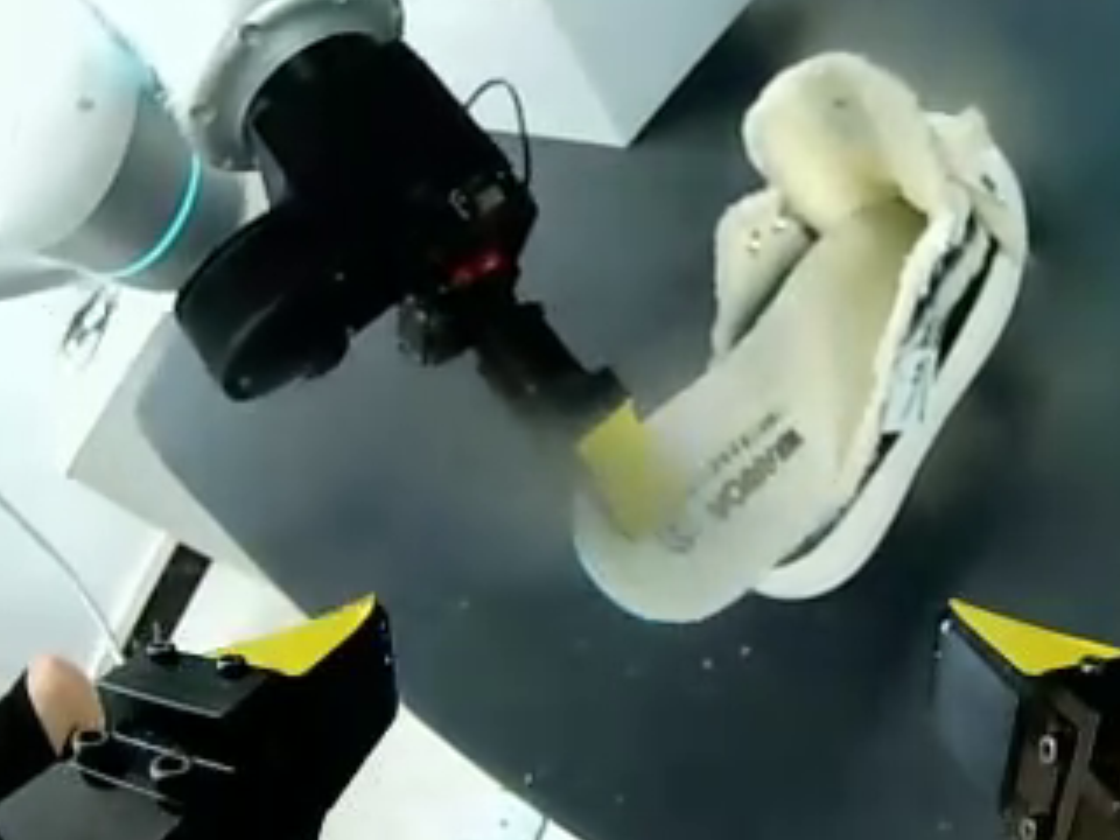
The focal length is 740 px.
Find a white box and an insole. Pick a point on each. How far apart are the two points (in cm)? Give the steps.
White box: at (600, 33), depth ≈ 46.2 cm
Insole: at (754, 439), depth ≈ 25.0 cm
Gap across the image ≈ 25.6 cm
Depth gap = 46.2 - 25.0 = 21.2 cm
Straight-line distance = √(gap across the image² + depth gap²) = √(25.6² + 21.2²) = 33.2 cm
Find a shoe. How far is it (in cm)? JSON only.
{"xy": [810, 369], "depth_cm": 26.4}
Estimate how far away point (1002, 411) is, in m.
0.313
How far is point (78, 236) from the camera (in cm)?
23.7
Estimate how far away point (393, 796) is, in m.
1.049
